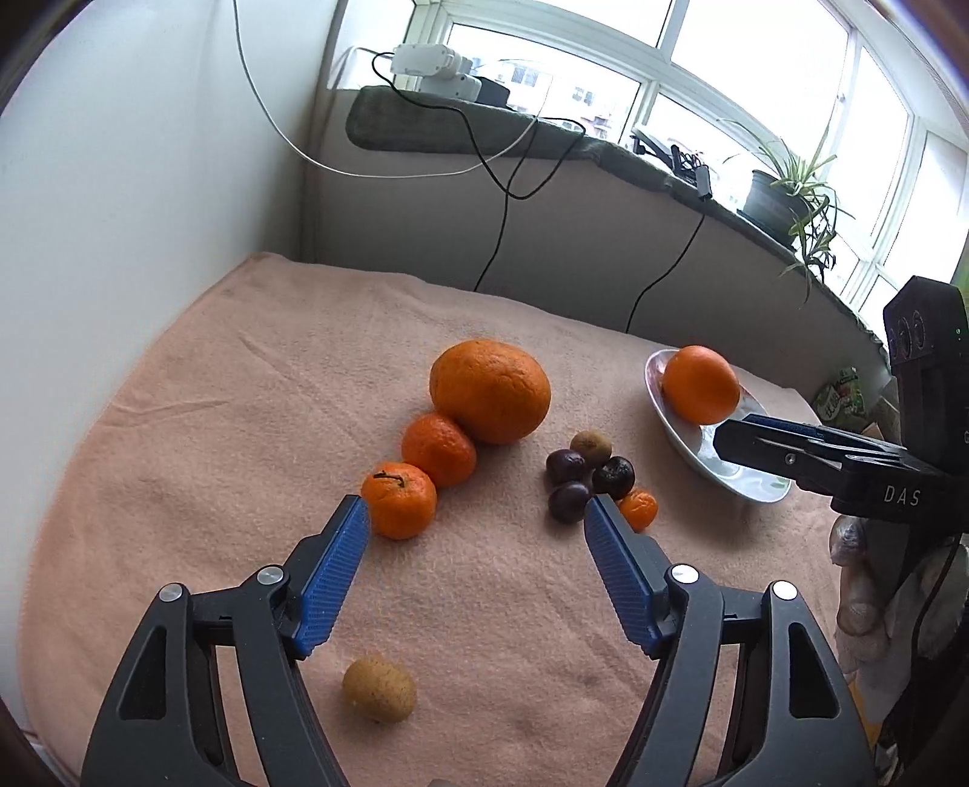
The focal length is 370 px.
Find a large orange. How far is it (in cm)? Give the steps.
Location: (486, 384)
Endpoints: (444, 352), (538, 425)
Size in pixels = sqrt((538 - 444)^2 + (425 - 352)^2) = 119 px
Actual size: about 6.8 cm
Distance from the camera = focal length * actual size / size in pixels = 370 * 6.8 / 119 = 21.1 cm
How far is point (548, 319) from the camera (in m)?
0.368
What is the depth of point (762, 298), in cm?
50.8
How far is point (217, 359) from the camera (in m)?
0.218
